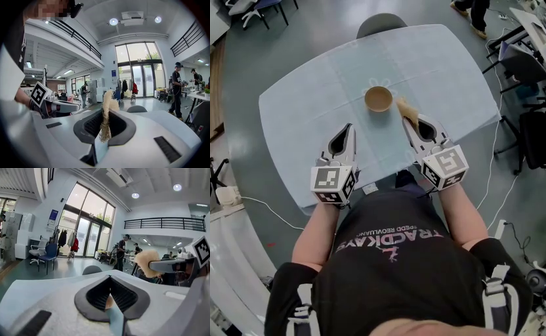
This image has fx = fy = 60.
From where this photo was taken, how far away is pixel <86, 210> (meters)? Tell me briefly.
The depth of pixel <86, 210> is 3.3 meters.
Relative to the camera, is pixel <51, 250> farther off than the scrubber near <147, 263>? Return a boolean.
True
What's the depth to pixel <88, 276> (meters)? Tell me briefly.
Pixel <88, 276> appears at a camera distance of 0.6 meters.
Could you tell me how far apart pixel <72, 260> and the scrubber near <147, 263> really are (meters)? Tell me briefly.
The segment joining pixel <72, 260> and the scrubber near <147, 263> has a length of 3.5 meters.
I need to know which is nearer the camera, pixel <72, 260> or pixel <99, 223>. Tell me briefly.
In the depth comparison of pixel <72, 260> and pixel <99, 223>, the closer one is pixel <72, 260>.
Please report the distance between the lens and pixel <105, 258>. [meters] Tell me briefly.
Pixel <105, 258> appears at a camera distance of 3.9 meters.
If I'm looking through this camera, how far away is pixel <108, 192> (meters)? Tell me briefly.
The camera sees pixel <108, 192> at a depth of 3.3 meters.
